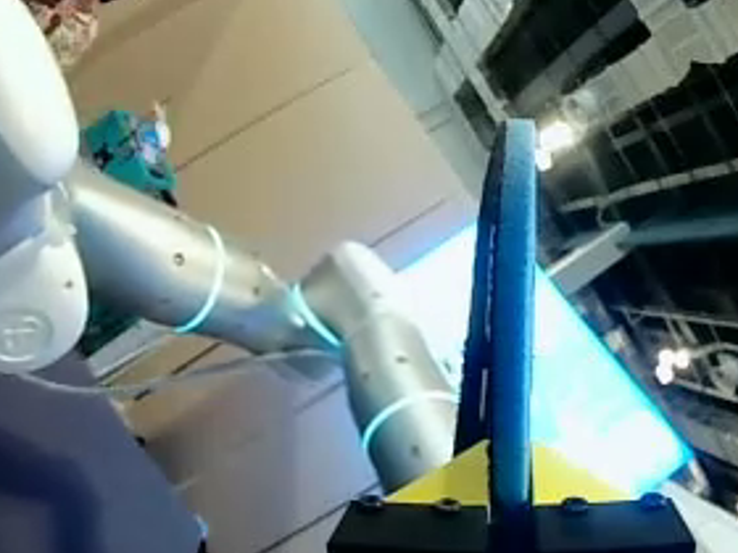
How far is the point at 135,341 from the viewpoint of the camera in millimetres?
1796

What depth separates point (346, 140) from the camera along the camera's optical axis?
7.671 feet

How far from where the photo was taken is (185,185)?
2332 mm

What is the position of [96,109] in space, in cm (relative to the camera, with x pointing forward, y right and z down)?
(238.8, -136.5, -74.3)

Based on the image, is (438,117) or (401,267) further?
(438,117)

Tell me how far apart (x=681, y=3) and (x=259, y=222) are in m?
3.512

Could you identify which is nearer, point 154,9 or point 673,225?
point 154,9

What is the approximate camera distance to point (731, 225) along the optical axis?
13.856ft

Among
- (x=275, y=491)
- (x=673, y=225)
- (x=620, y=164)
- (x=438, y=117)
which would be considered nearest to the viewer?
(x=275, y=491)

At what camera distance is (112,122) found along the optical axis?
172.1 cm

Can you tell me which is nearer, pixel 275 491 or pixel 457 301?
pixel 457 301

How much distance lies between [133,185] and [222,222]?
568mm

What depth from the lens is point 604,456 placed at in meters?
1.478

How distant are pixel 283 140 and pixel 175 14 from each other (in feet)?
3.050

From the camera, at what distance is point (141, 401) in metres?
2.179

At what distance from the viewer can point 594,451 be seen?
1.492 m

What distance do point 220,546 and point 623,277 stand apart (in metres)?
5.861

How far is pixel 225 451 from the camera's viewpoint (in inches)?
84.93

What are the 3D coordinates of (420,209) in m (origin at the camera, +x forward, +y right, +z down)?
(2.268, 0.208, -0.274)

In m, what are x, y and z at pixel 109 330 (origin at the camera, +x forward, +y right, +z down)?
(1.771, -0.906, 0.194)

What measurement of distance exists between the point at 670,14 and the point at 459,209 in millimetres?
2918

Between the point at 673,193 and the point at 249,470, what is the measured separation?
4839 millimetres

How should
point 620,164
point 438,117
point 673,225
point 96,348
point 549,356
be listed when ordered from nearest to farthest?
point 549,356
point 96,348
point 673,225
point 620,164
point 438,117
